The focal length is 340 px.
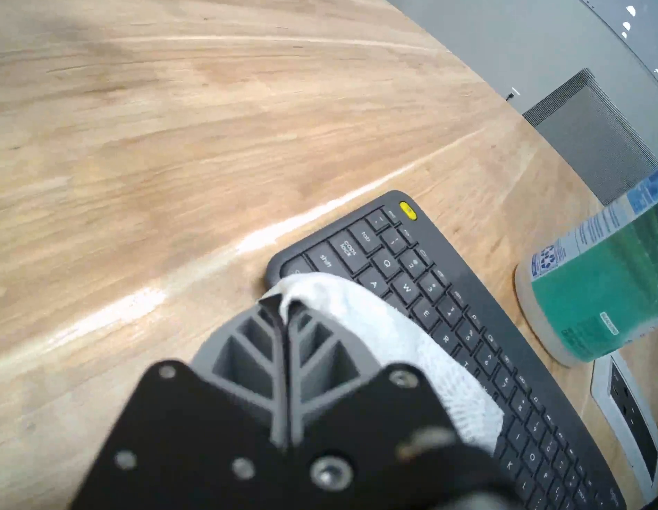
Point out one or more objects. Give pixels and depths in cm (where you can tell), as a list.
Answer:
- worktop (83, 117): 16.2 cm
- canister (632, 275)

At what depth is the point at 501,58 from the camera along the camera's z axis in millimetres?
2051

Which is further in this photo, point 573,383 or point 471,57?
point 471,57

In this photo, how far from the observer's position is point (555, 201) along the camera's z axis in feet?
1.661

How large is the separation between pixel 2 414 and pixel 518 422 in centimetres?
24.9

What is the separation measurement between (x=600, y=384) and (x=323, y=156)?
13.49 inches

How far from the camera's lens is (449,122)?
0.439m

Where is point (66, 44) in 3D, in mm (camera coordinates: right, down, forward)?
(-178, -142, 177)

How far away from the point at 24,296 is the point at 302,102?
0.822ft

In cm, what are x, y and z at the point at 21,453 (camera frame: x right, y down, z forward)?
(-10.2, 7.2, 8.9)

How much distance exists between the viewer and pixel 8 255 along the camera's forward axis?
0.113 meters

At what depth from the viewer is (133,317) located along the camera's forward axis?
133mm

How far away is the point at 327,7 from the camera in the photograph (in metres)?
0.466

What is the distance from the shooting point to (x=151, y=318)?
0.137m

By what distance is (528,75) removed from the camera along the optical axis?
2008mm

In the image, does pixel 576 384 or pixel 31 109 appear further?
pixel 576 384

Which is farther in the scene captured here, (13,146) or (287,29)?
(287,29)

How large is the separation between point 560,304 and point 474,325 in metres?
0.103
